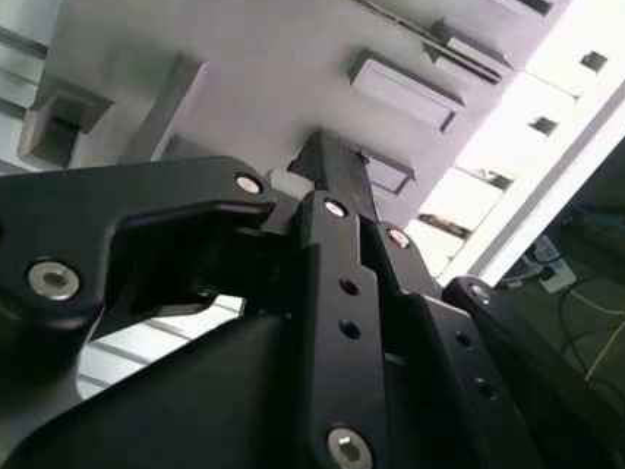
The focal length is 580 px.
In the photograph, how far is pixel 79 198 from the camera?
88mm

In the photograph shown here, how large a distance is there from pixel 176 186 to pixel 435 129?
0.226 meters

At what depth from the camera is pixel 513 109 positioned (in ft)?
1.013

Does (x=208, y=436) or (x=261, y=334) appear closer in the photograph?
(x=208, y=436)

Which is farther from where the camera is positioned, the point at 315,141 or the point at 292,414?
the point at 315,141

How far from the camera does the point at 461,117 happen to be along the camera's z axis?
0.982 ft

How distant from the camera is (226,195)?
0.365 ft

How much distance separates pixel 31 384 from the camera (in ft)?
0.236

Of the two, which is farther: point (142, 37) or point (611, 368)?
point (611, 368)

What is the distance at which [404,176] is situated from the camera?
31.3cm

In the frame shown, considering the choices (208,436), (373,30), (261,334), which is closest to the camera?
(208,436)

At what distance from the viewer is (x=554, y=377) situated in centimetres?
10.9

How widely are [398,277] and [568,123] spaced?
0.242 metres

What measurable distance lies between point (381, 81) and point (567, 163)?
124 millimetres

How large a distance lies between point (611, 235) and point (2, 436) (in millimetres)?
1423

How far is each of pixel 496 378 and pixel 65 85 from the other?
0.275 meters

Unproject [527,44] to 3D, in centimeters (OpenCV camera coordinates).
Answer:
(10.4, -9.2, 28.0)

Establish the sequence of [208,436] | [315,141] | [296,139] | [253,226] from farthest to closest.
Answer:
[296,139] > [315,141] > [253,226] > [208,436]

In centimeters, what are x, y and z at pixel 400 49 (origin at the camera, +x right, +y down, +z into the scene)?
(4.3, -9.1, 28.1)

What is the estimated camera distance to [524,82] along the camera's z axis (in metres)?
0.301

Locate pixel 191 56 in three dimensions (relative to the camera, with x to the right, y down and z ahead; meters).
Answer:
(-0.061, -0.089, 0.284)

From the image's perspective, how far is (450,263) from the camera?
1.217 feet

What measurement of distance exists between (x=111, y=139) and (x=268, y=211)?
221 millimetres
